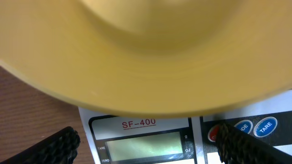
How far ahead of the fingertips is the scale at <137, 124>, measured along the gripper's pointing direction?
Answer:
6 mm
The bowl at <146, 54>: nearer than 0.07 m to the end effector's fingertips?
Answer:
yes
